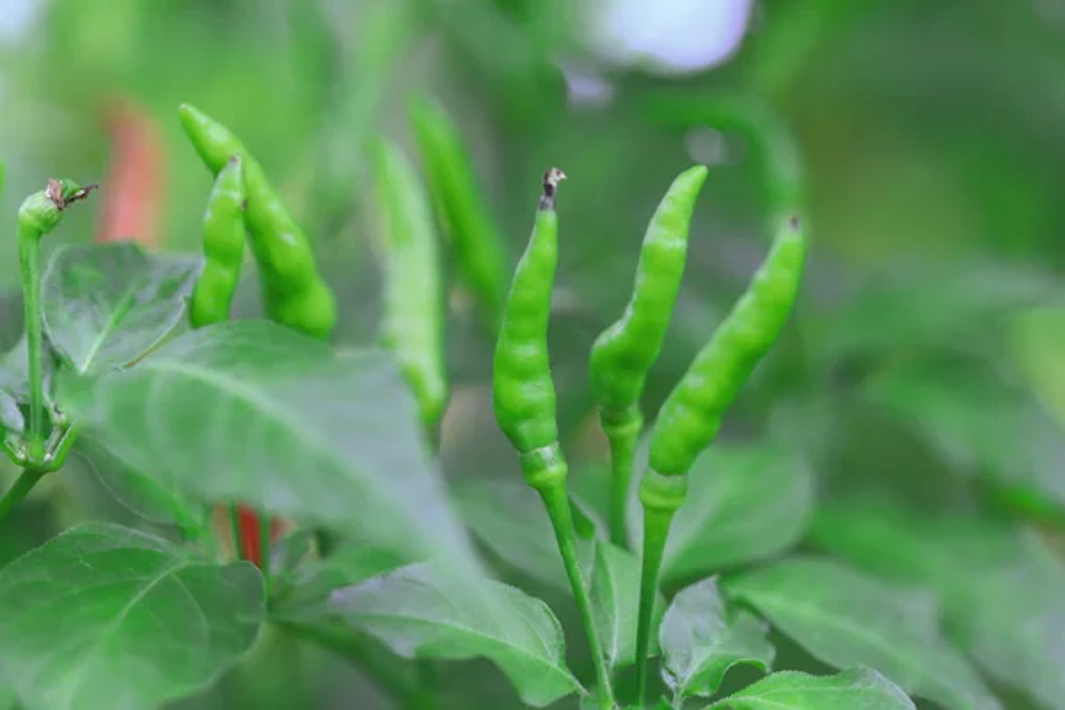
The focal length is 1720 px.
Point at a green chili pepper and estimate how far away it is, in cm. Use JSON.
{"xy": [710, 403], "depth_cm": 21.5}
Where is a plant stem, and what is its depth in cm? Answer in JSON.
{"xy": [32, 338], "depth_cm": 20.6}
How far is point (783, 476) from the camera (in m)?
0.30
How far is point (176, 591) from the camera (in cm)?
20.8
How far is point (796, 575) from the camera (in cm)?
25.9
